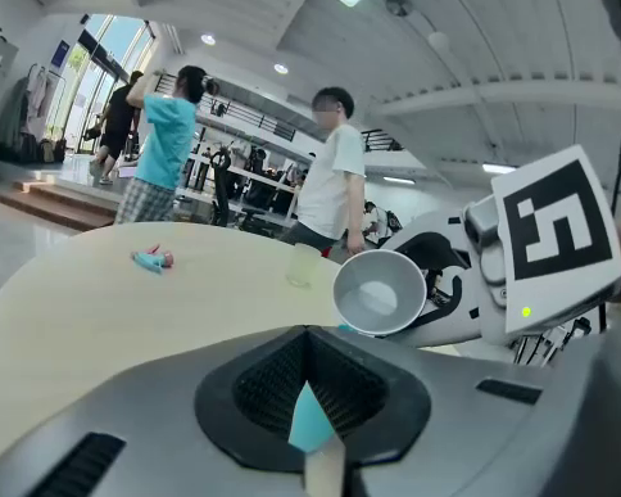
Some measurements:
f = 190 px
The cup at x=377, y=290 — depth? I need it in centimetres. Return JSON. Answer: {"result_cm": 18.6}
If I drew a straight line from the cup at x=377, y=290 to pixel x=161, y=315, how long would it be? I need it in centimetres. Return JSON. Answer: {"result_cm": 30.1}
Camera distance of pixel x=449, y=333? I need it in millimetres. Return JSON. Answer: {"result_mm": 121}
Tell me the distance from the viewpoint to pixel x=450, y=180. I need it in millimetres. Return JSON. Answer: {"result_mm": 3990}
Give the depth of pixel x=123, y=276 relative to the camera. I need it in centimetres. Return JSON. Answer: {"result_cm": 26.3}
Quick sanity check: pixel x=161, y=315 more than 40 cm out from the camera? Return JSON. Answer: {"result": false}
